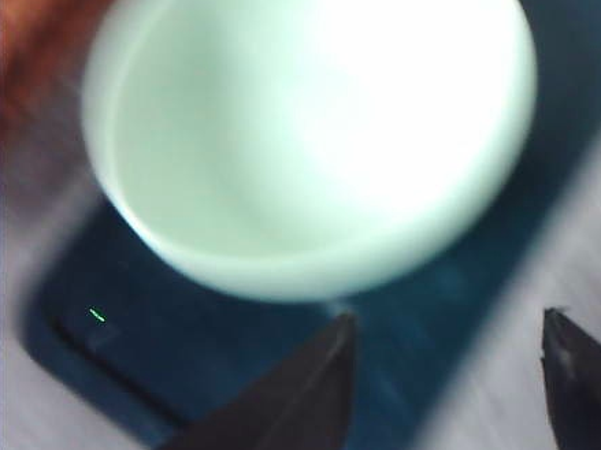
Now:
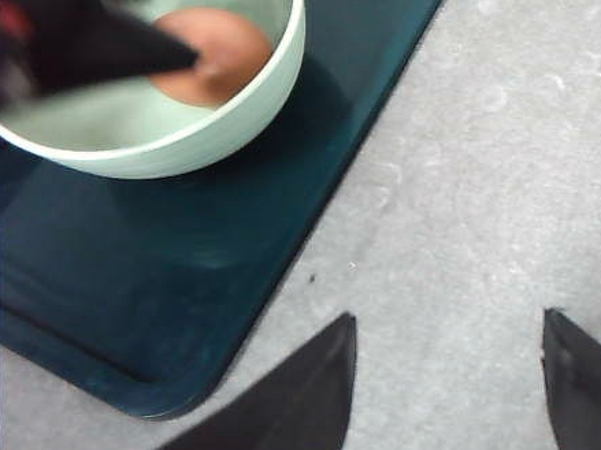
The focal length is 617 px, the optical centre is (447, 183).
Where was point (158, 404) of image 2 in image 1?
out of view
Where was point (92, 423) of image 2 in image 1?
out of view
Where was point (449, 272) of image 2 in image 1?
out of view
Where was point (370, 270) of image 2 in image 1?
hidden
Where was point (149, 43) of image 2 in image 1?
moved
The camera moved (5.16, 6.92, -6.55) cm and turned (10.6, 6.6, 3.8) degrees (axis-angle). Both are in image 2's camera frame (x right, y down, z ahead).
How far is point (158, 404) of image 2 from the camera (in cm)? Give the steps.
Match in image 1: out of view, so can't triangulate
Depth: about 23.2 cm
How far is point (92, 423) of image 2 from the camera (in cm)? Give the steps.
Match in image 1: out of view, so can't triangulate
Depth: about 23.8 cm
